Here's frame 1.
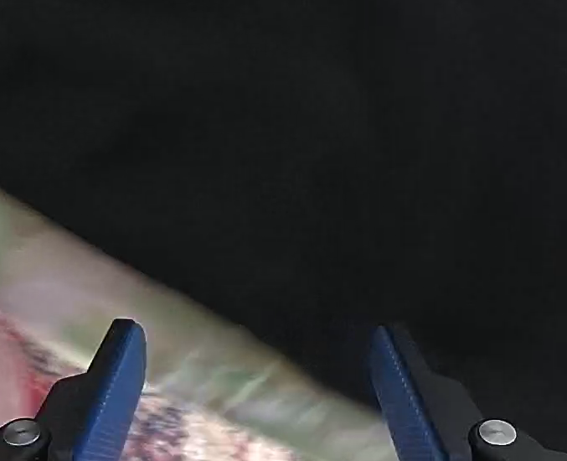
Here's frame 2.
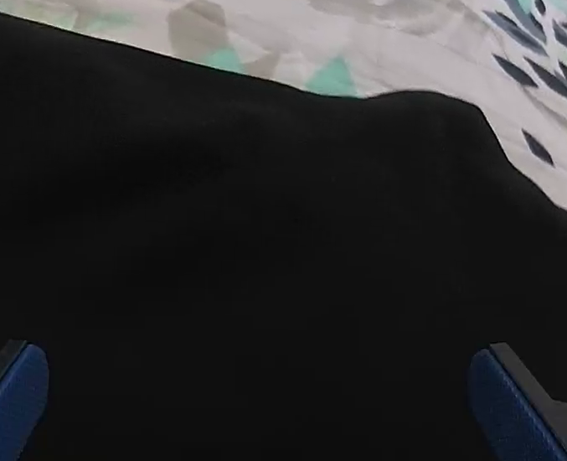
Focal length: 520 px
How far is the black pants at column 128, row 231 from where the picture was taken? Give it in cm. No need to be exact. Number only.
15

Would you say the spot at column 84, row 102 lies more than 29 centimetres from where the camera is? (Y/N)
N

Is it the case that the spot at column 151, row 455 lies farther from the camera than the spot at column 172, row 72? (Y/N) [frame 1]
Y

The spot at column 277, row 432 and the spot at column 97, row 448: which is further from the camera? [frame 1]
spot at column 277, row 432

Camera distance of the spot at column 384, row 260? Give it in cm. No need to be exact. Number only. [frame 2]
16

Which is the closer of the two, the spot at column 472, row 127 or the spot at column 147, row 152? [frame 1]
spot at column 147, row 152

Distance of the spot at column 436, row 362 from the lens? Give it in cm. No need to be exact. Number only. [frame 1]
16

